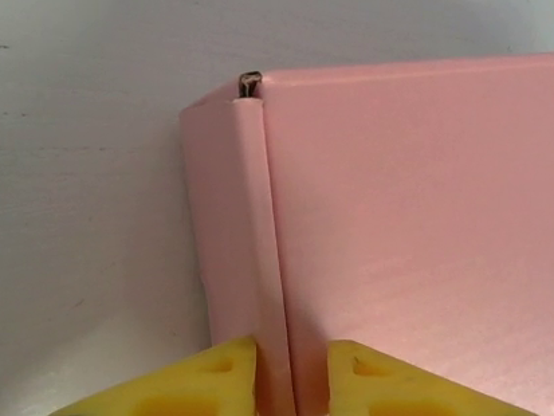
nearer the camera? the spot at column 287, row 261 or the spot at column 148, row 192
spot at column 287, row 261

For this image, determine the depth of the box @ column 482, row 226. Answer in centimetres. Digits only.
11.1

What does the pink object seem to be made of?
It seems to be made of cardboard.

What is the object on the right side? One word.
Box

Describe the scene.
A pink box rests on a pale, whitish surface, with one corner and a folded edge facing the camera. Two yellow gripper fingers reach in from the bottom of the view, near the box's edge.

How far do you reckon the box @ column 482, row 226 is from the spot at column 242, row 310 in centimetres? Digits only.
5.4

